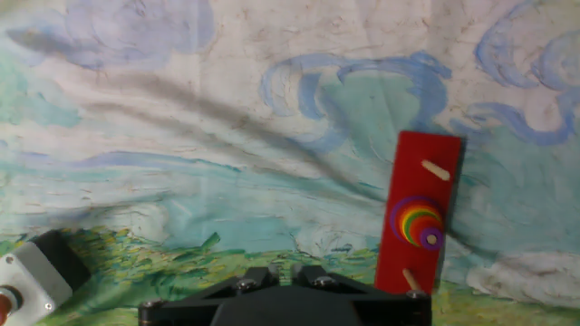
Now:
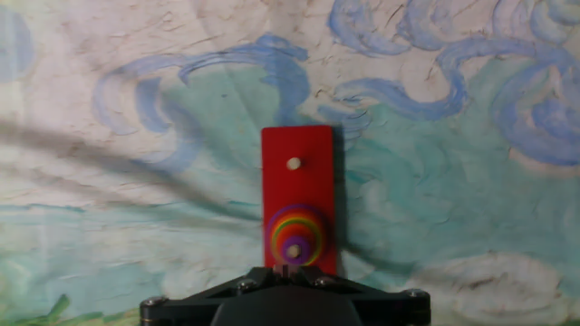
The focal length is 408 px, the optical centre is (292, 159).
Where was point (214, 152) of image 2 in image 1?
[355, 142]
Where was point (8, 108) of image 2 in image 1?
[186, 77]
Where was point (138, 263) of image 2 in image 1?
[279, 218]
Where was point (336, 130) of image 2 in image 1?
[462, 141]
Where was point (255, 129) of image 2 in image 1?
[392, 129]
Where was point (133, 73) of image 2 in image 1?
[299, 66]
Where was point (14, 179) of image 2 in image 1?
[185, 137]
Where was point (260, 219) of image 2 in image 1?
[384, 201]
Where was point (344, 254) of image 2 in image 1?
[447, 238]
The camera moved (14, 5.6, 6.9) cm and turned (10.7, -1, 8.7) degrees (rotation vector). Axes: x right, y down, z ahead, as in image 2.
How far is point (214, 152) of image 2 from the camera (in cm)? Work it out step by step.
Same point in image 1: (355, 142)
Lens distortion: small
Corrected for the turn = (355, 142) rotated by (-10.7, 1, -8.7) degrees = (365, 208)
Disparity in x = 365 - 214 = 151 px
Pixels from centre = 365 - 292 = 73 px
Depth = (focal length · move right - pixels from centre · move ahead) / disparity = (408 · 14 - 73 · 6.9) / 151 = (5712 - 503.7) / 151 = 5208.3 / 151 = 34.5 cm
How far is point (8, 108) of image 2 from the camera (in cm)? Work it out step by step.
Same point in image 1: (186, 77)
Lens distortion: small
Corrected for the turn = (186, 77) rotated by (-10.7, 1, -8.7) degrees = (190, 170)
Disparity in x = 190 - 8 = 182 px
Pixels from centre = 190 - 292 = -102 px
Depth = (focal length · move right - pixels from centre · move ahead) / disparity = (408 · 14 - (-102) · 6.9) / 182 = (5712 - (-703.8)) / 182 = 6415.8 / 182 = 35.3 cm
